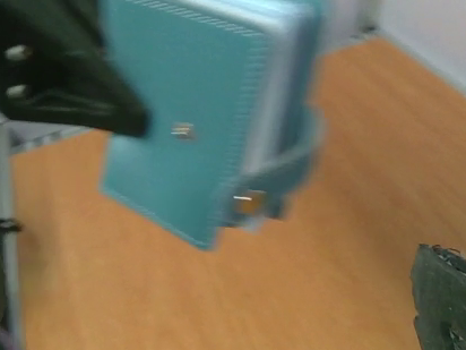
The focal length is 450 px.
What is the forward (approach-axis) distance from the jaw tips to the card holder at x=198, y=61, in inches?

3.1

